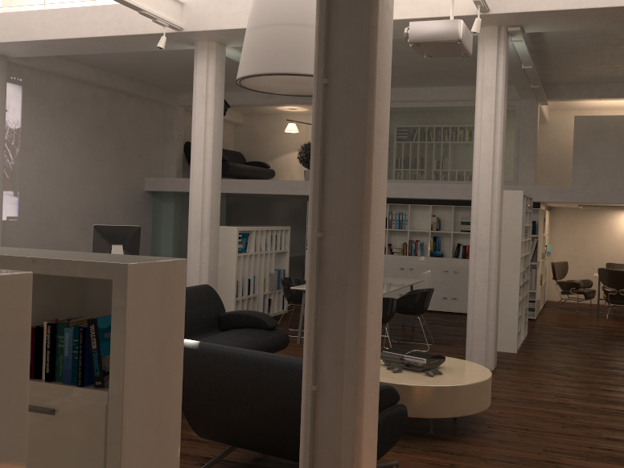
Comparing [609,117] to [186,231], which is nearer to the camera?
[609,117]

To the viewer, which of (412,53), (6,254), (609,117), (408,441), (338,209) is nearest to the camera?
(6,254)

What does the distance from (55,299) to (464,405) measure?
4.40 m

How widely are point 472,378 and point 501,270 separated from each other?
16.1ft

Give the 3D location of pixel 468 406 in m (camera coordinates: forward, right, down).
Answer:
(7.03, 1.55, 1.71)

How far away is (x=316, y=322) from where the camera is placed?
4.42m

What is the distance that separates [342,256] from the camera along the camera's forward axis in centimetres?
438

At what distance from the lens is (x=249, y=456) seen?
645 centimetres

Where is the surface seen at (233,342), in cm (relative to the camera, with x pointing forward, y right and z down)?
(879, -96, 132)

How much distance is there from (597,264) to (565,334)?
20.5ft

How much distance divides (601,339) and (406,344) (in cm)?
405

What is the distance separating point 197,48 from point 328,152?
27.0ft

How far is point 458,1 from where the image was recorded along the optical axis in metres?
9.66

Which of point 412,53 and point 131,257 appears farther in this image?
point 412,53

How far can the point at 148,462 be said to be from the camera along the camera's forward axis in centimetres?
379

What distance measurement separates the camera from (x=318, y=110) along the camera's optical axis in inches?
174

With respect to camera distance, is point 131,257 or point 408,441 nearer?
point 131,257

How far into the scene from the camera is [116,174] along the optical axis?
703 inches

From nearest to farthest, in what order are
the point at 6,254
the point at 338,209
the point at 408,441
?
the point at 6,254 → the point at 338,209 → the point at 408,441

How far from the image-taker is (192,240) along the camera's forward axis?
474 inches

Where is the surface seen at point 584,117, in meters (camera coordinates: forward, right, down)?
(16.21, 6.29, -2.70)

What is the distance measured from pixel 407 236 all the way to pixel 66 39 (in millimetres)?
8789

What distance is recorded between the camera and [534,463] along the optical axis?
6.43 metres
